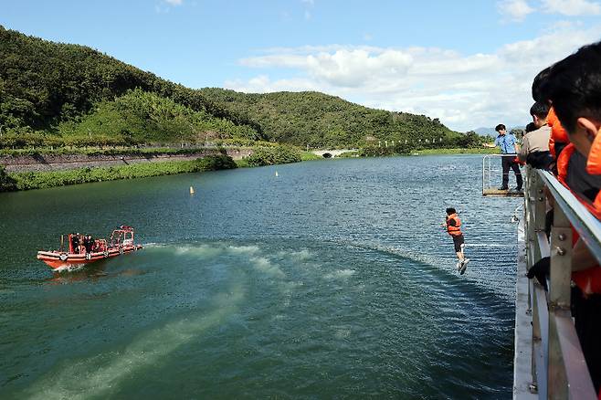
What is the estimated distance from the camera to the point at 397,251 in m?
24.9

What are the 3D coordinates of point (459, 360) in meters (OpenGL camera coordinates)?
(4.61, -4.63, -13.37)

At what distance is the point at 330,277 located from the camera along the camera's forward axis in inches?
835

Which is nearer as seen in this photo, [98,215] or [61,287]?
[61,287]

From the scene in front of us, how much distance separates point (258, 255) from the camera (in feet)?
84.6

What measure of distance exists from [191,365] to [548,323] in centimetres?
1256

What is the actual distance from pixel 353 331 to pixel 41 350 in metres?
10.4

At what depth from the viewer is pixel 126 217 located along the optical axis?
1548 inches

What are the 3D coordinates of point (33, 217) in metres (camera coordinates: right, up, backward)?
(-23.36, -1.56, -40.44)

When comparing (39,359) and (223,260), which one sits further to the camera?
(223,260)

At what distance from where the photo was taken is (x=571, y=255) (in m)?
2.86

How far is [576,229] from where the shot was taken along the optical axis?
2.14m

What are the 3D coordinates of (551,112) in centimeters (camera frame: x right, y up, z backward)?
(343, 119, -632)

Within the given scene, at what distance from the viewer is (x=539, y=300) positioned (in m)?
4.04

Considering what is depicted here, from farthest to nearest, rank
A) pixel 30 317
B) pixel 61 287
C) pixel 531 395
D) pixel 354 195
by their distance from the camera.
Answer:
pixel 354 195, pixel 61 287, pixel 30 317, pixel 531 395

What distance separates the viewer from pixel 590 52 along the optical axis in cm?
277

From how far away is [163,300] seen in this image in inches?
762

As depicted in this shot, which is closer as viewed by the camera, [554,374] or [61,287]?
[554,374]

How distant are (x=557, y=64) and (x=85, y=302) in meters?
20.7

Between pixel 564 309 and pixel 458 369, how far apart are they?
11.2 meters

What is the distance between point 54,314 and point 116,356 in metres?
5.44

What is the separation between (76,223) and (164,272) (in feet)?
59.0

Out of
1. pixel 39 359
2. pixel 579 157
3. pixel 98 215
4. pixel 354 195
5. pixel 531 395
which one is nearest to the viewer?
pixel 579 157
